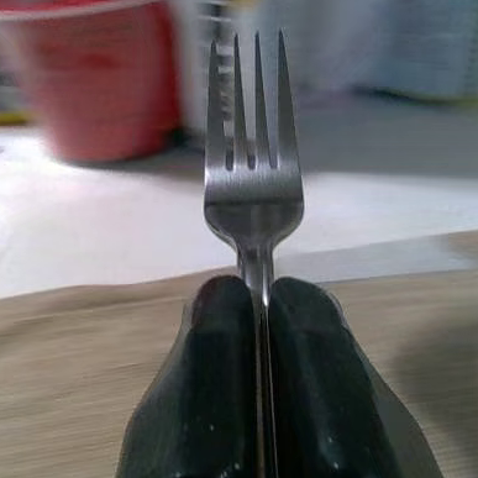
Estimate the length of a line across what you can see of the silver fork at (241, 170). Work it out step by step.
Physical span ~ 2.5 cm
Edges: (205, 174), (298, 166)
Apparent span = sqrt((298 - 205)**2 + (174 - 166)**2) = 93 px
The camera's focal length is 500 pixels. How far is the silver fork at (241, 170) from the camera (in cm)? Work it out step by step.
Distance = focal length * physical span / apparent span = 500 * 2.5 / 93 = 13.4 cm
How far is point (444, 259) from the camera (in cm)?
17.8
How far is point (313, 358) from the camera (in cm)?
7.0
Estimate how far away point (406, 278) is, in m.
0.173
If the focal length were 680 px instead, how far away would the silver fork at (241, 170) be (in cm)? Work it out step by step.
Distance = focal length * physical span / apparent span = 680 * 2.5 / 93 = 18.3 cm
